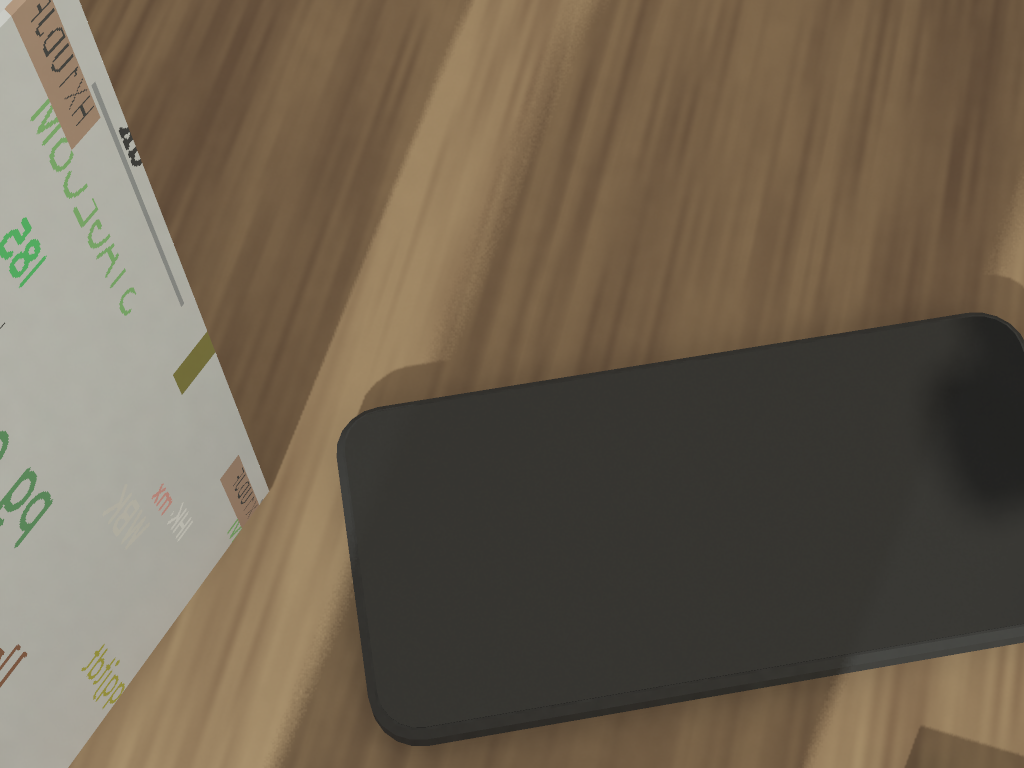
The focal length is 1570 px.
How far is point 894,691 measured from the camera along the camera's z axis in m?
0.315

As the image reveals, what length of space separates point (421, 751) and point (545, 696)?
2.7cm

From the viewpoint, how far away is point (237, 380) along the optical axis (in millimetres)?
351

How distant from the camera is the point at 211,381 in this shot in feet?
0.938

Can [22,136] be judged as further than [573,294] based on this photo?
No

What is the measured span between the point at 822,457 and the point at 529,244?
86mm

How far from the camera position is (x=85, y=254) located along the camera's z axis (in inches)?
8.98

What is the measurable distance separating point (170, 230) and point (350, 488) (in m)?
0.085

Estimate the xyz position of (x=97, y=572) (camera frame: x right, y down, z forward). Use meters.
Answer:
(-0.074, 0.034, 0.281)

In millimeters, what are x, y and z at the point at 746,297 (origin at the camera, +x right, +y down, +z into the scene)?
(54, -20, 358)

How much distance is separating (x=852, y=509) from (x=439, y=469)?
0.086 m

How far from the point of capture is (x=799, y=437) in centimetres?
33.3

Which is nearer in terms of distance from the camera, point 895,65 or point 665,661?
point 665,661

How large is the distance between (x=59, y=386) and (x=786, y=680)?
156mm

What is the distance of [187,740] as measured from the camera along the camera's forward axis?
12.33 inches

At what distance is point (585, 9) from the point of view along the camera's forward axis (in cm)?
39.8

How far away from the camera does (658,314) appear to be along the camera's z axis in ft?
1.170

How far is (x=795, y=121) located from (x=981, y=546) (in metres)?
0.117

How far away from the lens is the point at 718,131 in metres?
0.380

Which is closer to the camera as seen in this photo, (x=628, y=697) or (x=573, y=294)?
(x=628, y=697)

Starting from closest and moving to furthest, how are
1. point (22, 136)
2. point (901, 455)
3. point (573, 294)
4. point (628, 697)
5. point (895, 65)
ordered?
1. point (22, 136)
2. point (628, 697)
3. point (901, 455)
4. point (573, 294)
5. point (895, 65)

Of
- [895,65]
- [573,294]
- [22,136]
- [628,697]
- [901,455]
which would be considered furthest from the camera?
[895,65]

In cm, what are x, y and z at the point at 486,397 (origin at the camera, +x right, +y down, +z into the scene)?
(-0.5, 0.3, 33.8)
